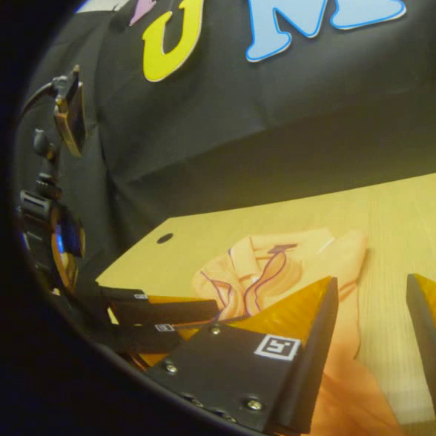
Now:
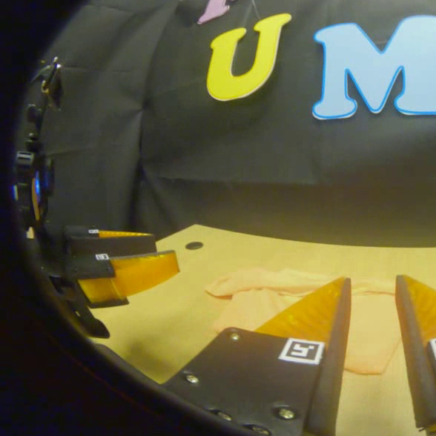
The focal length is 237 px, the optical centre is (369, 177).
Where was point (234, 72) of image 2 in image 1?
[166, 50]
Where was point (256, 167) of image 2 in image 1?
[204, 135]
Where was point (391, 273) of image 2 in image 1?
[375, 220]
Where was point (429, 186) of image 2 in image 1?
[395, 102]
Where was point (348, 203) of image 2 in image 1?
[308, 144]
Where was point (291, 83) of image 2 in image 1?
[221, 40]
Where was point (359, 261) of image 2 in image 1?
[336, 210]
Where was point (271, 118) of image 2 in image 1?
[208, 78]
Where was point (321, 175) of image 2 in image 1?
[270, 120]
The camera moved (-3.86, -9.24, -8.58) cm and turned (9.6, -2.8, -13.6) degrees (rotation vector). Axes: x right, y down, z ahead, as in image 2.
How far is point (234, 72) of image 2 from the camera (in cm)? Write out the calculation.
Same point in image 1: (166, 50)
Lens distortion: too large to triangulate
Depth ≈ 53.6 cm
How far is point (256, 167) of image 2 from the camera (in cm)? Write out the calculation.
Same point in image 1: (204, 135)
Lens distortion: too large to triangulate
Depth ≈ 58.0 cm
